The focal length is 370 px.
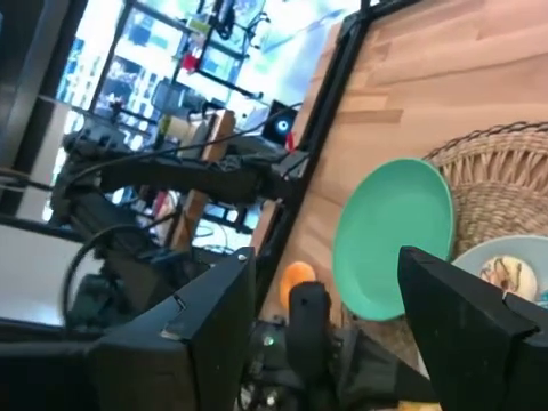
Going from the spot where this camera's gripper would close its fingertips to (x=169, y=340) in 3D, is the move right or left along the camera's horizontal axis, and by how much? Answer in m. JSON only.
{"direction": "left", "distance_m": 0.034}

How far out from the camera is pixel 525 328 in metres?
0.060

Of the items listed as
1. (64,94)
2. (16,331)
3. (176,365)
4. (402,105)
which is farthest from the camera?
(64,94)

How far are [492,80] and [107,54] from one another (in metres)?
4.116

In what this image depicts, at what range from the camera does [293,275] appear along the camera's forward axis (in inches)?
24.47

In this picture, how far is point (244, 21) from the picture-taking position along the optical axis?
3.943 meters

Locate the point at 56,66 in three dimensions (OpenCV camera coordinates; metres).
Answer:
(-2.106, -1.348, 3.716)

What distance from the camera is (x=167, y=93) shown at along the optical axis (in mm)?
3954

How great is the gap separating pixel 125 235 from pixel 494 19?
1.645 feet

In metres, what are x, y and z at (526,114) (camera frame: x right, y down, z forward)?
(0.252, -0.091, 0.351)

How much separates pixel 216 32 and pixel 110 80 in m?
1.185

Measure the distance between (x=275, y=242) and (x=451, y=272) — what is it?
25.31 inches

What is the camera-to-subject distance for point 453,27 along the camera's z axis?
1.591 ft

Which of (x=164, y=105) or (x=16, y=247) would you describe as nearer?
(x=16, y=247)

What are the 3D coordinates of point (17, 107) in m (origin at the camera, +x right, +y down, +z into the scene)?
(-2.443, -0.934, 3.684)

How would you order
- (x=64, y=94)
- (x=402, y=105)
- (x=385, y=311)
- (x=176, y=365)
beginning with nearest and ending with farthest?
1. (x=176, y=365)
2. (x=385, y=311)
3. (x=402, y=105)
4. (x=64, y=94)

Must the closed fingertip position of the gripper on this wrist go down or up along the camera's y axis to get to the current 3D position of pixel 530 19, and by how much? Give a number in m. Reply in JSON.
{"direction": "up", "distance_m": 0.219}

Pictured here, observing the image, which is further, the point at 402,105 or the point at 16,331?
the point at 16,331

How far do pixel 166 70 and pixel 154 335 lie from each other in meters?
4.258

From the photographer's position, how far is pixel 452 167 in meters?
0.413

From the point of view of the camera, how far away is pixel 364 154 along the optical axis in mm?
585

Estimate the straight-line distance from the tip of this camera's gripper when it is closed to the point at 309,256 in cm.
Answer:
53.7

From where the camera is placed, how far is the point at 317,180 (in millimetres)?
693

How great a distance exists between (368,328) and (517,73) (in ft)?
1.106

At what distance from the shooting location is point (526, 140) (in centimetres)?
33.9

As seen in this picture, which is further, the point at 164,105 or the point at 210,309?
the point at 164,105

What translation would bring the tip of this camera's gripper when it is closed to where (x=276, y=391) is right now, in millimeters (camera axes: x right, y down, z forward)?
(-15, 125, 177)
